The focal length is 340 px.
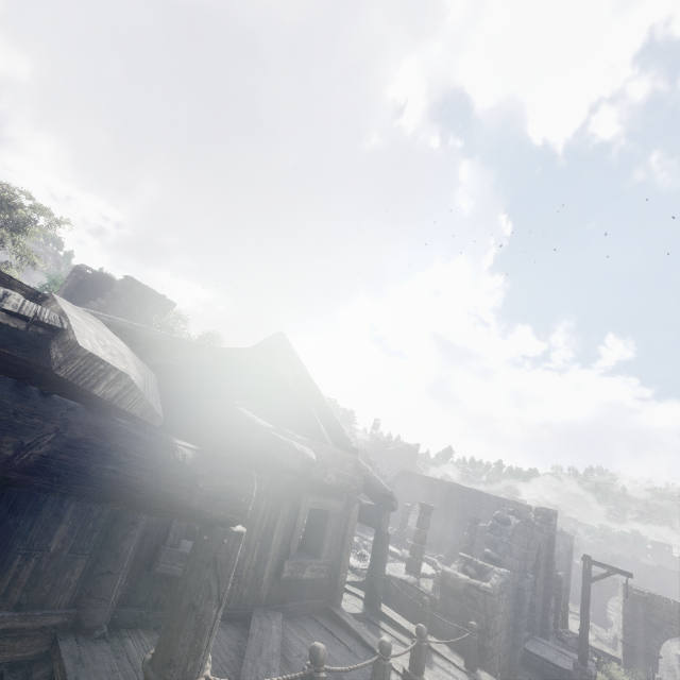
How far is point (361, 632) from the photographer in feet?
21.2

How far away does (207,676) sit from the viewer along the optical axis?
2.69m

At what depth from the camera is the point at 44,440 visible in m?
1.98

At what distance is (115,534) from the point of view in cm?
414

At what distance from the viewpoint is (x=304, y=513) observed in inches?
258

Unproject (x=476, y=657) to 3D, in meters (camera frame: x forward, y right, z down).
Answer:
(7.02, 2.82, 6.55)

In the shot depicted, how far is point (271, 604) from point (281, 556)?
0.74m

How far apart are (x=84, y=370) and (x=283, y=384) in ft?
3.48

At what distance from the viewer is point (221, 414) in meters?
2.33

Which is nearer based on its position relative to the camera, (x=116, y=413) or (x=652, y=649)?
(x=116, y=413)

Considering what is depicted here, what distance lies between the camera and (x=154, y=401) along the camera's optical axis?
64.9 inches

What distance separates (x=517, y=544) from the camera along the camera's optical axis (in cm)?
1238

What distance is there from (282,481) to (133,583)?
254 cm

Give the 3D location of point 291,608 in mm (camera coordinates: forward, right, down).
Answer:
(6230, -886, 4916)

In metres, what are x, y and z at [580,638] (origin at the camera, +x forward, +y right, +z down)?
(12.58, 8.90, 11.03)

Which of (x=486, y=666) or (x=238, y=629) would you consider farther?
(x=486, y=666)

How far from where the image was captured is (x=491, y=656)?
325 inches

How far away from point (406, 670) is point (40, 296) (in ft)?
24.2

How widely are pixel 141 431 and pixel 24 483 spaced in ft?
2.20

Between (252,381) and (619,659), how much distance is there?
38925 mm

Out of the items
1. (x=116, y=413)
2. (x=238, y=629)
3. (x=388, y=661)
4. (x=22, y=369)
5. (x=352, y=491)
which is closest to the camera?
(x=22, y=369)

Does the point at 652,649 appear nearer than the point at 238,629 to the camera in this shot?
No

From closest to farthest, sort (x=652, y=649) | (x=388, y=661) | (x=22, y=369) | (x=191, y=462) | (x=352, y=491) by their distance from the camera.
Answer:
(x=22, y=369)
(x=191, y=462)
(x=388, y=661)
(x=352, y=491)
(x=652, y=649)
